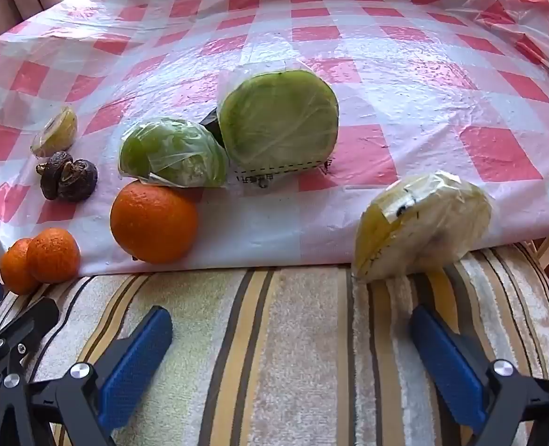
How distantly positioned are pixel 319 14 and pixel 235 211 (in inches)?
14.33

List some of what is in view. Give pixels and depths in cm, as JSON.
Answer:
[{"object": "striped towel", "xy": [293, 365], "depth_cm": 9.1}]

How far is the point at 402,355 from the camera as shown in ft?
0.293

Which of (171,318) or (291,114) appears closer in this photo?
(171,318)

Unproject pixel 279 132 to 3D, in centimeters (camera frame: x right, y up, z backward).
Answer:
(0.2, 4.5, -14.2)

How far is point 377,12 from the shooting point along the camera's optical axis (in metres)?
0.336

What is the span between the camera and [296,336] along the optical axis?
0.101 metres

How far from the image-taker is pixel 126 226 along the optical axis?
0.383 feet

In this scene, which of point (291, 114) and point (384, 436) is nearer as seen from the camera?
point (384, 436)

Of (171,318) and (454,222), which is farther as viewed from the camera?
(171,318)

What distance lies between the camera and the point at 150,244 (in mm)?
120

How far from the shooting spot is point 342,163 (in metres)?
0.164

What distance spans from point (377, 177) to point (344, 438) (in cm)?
13.2

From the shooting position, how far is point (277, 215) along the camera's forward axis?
15.1 centimetres

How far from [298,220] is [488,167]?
0.130 m

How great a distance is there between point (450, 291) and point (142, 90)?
334 millimetres

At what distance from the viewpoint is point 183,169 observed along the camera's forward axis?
12.7 centimetres

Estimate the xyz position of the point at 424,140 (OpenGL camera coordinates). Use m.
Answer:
(0.098, 0.055, -0.166)
